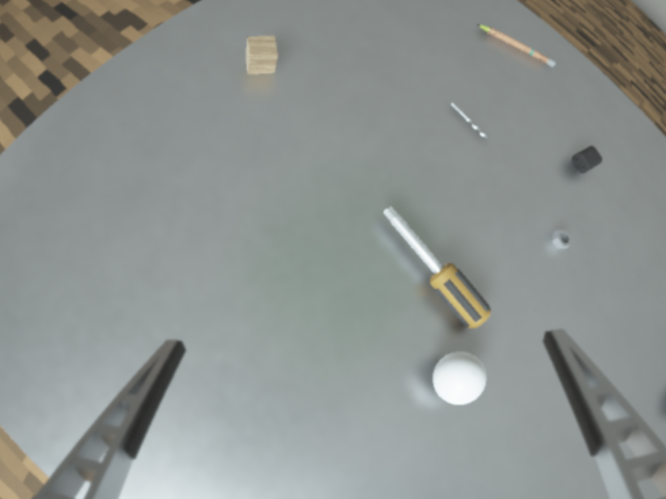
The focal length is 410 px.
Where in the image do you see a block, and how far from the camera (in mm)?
(261, 54), 368 mm

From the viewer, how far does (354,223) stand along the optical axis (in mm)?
359

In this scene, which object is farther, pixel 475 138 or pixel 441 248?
pixel 475 138

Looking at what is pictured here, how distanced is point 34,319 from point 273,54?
1.042ft

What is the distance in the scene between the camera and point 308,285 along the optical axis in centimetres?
33.1

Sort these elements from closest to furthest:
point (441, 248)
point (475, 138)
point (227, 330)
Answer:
point (227, 330) → point (441, 248) → point (475, 138)

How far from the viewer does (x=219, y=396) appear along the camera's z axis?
0.944 feet

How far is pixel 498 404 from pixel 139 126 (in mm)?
412

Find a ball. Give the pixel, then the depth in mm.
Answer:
(459, 377), 288 mm

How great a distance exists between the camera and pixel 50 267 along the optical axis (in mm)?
289

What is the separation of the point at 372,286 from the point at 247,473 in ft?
0.593

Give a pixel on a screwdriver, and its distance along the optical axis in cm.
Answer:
(446, 280), 33.1 cm

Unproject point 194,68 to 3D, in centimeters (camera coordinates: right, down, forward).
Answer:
(-14.5, -18.1, 38.0)

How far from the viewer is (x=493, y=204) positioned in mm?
400

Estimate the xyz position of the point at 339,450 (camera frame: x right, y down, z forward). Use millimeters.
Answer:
(1, 153, 291)

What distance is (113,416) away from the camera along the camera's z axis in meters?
0.091

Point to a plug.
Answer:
(586, 159)

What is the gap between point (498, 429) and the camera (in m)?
0.320

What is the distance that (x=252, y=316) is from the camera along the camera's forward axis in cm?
31.4

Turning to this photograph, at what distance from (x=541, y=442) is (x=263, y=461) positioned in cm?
25.1

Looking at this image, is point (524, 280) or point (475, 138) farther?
point (475, 138)
